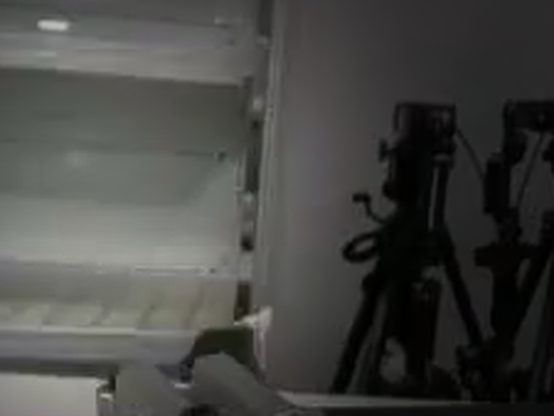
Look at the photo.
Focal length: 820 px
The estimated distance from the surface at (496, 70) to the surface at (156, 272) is 0.80 metres.
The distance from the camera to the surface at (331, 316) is 1.67 metres.
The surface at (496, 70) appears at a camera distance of 1.67 metres.
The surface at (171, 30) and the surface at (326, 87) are 0.34 metres apart.
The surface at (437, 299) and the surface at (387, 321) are 0.08 metres apart.
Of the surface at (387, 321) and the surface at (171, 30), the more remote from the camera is the surface at (171, 30).
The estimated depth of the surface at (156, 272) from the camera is 1.46 metres.
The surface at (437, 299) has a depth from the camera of 1.10 metres.
